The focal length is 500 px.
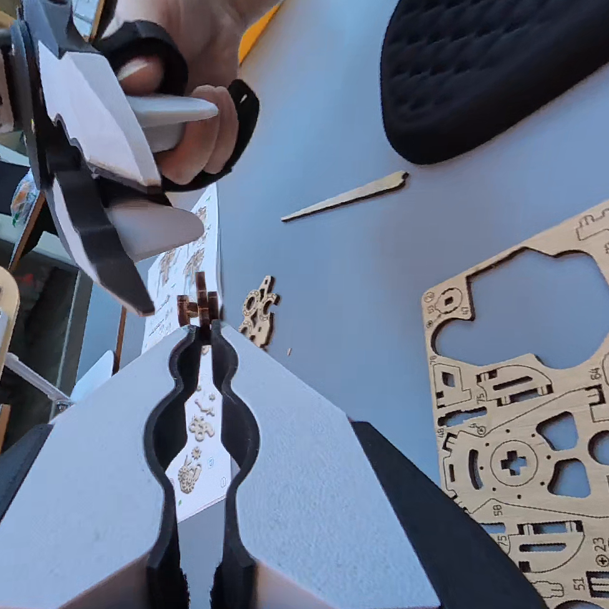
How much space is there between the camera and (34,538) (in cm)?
6.3

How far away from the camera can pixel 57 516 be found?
0.07 metres

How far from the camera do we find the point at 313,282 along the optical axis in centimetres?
30.6

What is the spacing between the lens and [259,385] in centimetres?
10.5

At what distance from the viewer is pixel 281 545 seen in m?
0.07

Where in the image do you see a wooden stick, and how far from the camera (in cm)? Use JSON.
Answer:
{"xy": [343, 196], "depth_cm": 30.8}

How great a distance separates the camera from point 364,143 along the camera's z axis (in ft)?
1.04

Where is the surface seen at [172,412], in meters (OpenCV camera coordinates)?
(-0.027, 0.022, 0.096)

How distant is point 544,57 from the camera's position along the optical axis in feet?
0.72

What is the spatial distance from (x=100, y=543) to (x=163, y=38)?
0.20 m

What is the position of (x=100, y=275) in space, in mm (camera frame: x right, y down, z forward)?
(-78, -10, 179)

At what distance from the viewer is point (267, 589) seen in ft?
0.21
